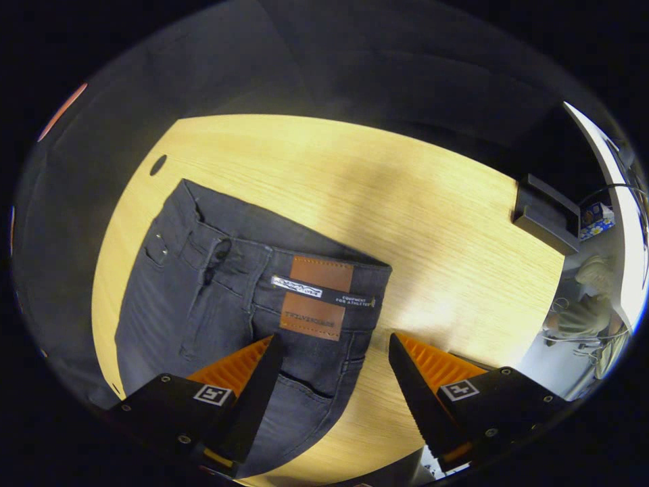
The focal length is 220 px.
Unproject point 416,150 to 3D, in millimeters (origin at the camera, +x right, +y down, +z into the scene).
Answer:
(90, -106, 184)

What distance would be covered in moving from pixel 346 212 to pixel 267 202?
8.4cm

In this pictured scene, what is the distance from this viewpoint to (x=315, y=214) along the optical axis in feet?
0.636

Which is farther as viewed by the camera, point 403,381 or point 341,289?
point 341,289

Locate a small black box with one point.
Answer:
[543, 213]

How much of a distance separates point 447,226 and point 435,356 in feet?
0.372

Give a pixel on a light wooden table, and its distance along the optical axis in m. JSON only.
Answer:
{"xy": [435, 223], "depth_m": 0.160}

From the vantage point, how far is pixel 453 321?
134 millimetres

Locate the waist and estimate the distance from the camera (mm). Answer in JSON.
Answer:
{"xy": [272, 257], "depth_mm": 165}

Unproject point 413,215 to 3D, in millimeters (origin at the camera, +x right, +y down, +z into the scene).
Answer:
(73, -27, 168)

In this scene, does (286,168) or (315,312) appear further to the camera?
(286,168)

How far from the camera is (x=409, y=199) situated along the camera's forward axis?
6.79 inches

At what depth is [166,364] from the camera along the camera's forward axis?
181 mm

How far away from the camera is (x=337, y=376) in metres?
0.131

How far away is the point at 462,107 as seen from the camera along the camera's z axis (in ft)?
1.531

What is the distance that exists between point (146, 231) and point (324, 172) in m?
0.321

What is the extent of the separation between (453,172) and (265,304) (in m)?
0.209

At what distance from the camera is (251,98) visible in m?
0.506

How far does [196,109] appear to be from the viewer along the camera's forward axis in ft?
1.378
